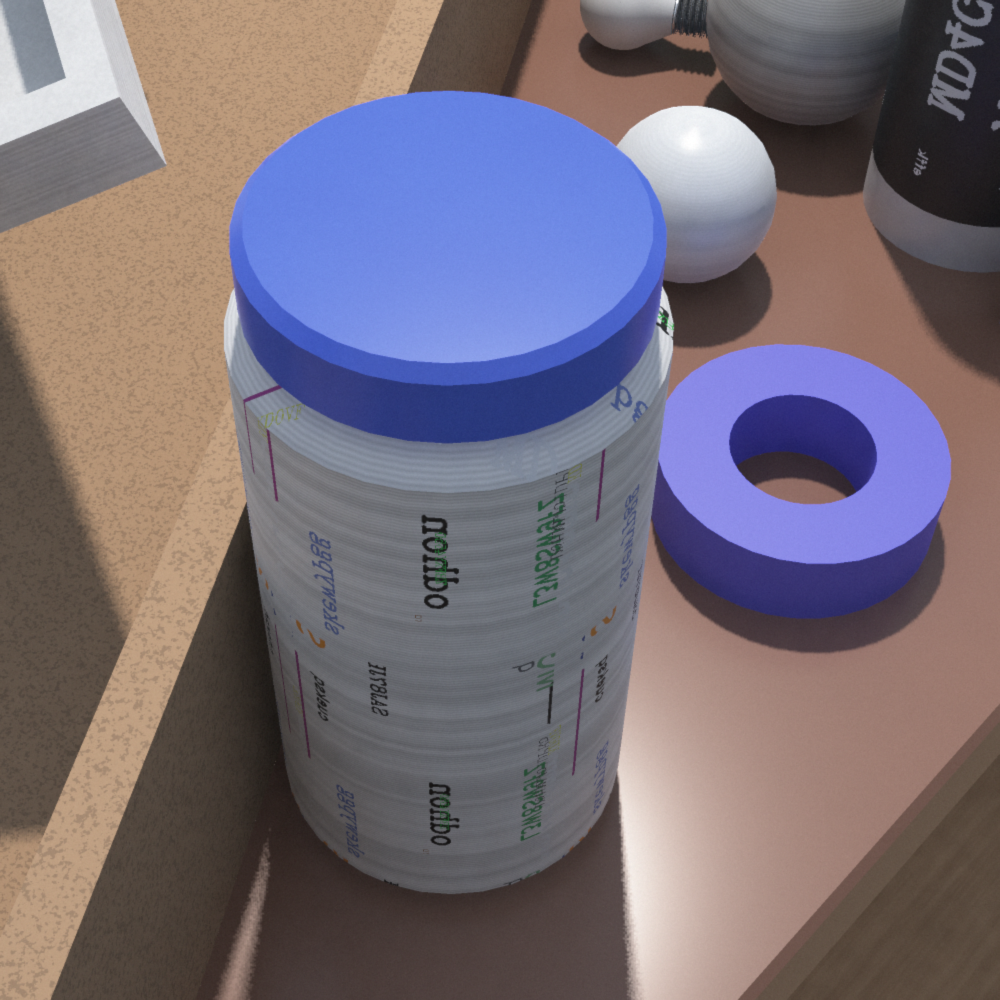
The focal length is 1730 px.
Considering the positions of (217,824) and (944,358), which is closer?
(217,824)

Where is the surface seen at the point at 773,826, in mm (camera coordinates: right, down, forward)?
(53, 63, 336)

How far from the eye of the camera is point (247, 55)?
1.603 feet

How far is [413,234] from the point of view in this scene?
0.235 meters

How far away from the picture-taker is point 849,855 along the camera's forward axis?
13.07 inches

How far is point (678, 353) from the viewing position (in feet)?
1.375

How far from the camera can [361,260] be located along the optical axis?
0.231 metres

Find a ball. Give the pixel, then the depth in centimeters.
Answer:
(705, 188), 40.3 centimeters

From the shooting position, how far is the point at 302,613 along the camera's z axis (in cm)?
26.7

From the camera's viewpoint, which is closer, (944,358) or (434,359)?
(434,359)

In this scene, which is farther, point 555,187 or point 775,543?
point 775,543

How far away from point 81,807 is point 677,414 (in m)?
0.175

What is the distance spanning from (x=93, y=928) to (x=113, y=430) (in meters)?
0.171

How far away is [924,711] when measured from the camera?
1.160ft

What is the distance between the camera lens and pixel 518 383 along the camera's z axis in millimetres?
221

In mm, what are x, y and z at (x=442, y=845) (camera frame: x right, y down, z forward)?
(-10, 61, 305)

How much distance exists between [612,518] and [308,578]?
0.152 ft

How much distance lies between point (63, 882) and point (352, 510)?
0.067m
